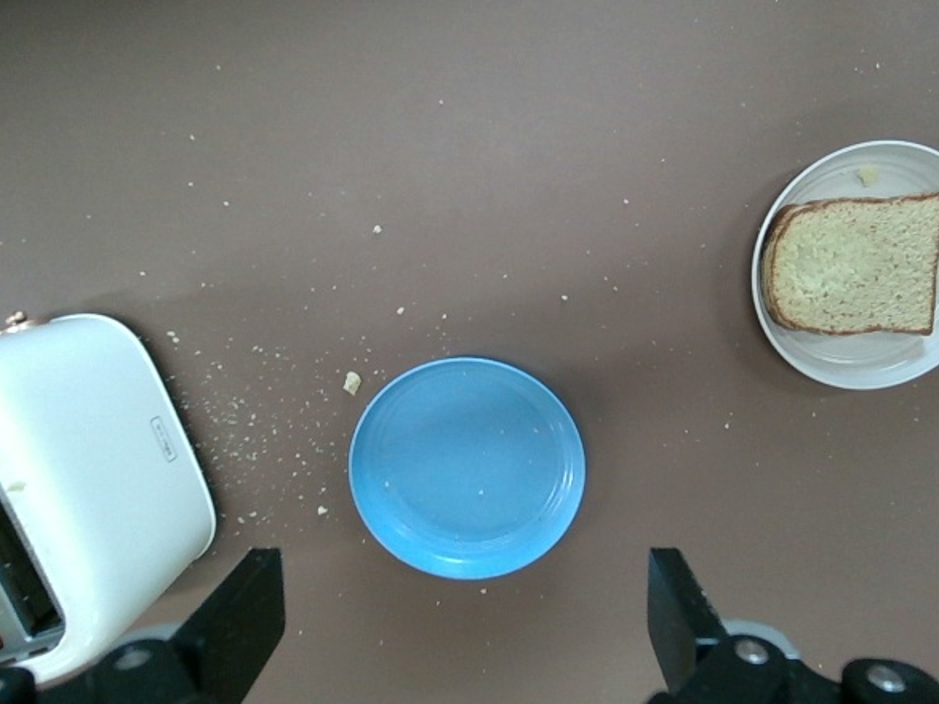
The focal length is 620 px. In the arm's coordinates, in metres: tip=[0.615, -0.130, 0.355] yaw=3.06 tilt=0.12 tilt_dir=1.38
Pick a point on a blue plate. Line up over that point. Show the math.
Blue plate: at (464, 452)
Going straight down, the gripper lands at: (500, 313)
Offset right in the picture: about -0.033 m
Offset up in the picture: about -0.118 m
Picture right, in the arm's axes = (cos(yaw), sin(yaw)) = (cos(3.06), sin(3.06)) = (-0.997, 0.082)
Picture up, in the arm's axes = (-sin(yaw), cos(yaw)) = (-0.082, -0.997)
Move = offset right * picture right + offset up * picture up = -0.033 * (-0.997, 0.082) + (-0.118) * (-0.082, -0.997) = (0.043, 0.115) m
Goal = tip + move = (0.615, -0.130) + (0.043, 0.115) = (0.658, -0.015) m
Distance to move = sqrt(0.043^2 + 0.115^2) = 0.123 m
Already lined up (within 0.02 m)? 0.123 >= 0.02, so no
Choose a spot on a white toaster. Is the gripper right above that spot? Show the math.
White toaster: at (103, 511)
Going straight down, the gripper lands at: (500, 313)
Offset right in the picture: about -0.264 m
Offset up in the picture: about -0.102 m
Picture right, in the arm's axes = (cos(yaw), sin(yaw)) = (cos(3.06), sin(3.06)) = (-0.997, 0.082)
Picture up, in the arm's axes = (-sin(yaw), cos(yaw)) = (-0.082, -0.997)
Move = offset right * picture right + offset up * picture up = -0.264 * (-0.997, 0.082) + (-0.102) * (-0.082, -0.997) = (0.272, 0.080) m
Goal = tip + move = (0.615, -0.130) + (0.272, 0.080) = (0.887, -0.050) m
Distance to move = sqrt(0.272^2 + 0.080^2) = 0.284 m
Lined up (within 0.02 m)? 0.284 >= 0.02, so no
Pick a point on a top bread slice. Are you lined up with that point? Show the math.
Top bread slice: at (848, 263)
Going straight down, the gripper lands at: (500, 313)
Offset right in the picture: about 0.279 m
Offset up in the picture: about 0.039 m
Picture right, in the arm's axes = (cos(yaw), sin(yaw)) = (cos(3.06), sin(3.06)) = (-0.997, 0.082)
Picture up, in the arm's axes = (-sin(yaw), cos(yaw)) = (-0.082, -0.997)
Move = offset right * picture right + offset up * picture up = 0.279 * (-0.997, 0.082) + 0.039 * (-0.082, -0.997) = (-0.281, -0.016) m
Goal = tip + move = (0.615, -0.130) + (-0.281, -0.016) = (0.334, -0.146) m
Distance to move = sqrt((-0.281)^2 + (-0.016)^2) = 0.281 m
Lined up (within 0.02 m)? 0.281 >= 0.02, so no
